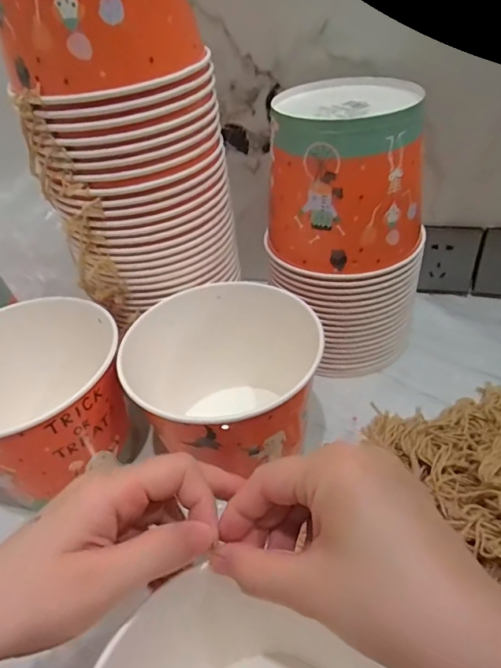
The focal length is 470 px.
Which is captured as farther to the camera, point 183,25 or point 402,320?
point 402,320

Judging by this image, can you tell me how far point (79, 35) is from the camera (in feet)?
1.000

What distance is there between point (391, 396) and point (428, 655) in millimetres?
336

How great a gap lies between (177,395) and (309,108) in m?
0.299

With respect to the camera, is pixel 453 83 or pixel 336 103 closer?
pixel 336 103

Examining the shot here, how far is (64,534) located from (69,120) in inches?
11.16

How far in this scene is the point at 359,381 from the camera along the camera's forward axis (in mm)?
508

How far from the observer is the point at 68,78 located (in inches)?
12.54

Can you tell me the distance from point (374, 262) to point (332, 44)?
9.02 inches

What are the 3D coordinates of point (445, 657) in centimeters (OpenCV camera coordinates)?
(7.0, 11.6, 16.6)

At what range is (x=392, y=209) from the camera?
0.406 meters

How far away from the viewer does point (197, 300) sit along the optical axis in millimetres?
449

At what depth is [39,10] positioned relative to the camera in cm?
29.7

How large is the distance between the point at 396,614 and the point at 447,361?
0.394 metres

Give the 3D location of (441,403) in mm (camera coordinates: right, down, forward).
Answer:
(195, 71, 475)

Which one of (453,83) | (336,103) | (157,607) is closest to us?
(157,607)

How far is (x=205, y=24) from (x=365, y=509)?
49.6 centimetres

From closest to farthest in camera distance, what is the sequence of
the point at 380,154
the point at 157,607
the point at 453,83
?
the point at 157,607, the point at 380,154, the point at 453,83

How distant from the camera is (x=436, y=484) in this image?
0.355 m

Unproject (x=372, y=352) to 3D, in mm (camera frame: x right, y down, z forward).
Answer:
(132, 20, 503)

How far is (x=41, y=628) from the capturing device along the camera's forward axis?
0.193 meters

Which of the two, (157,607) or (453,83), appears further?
(453,83)

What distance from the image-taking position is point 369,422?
1.537 ft
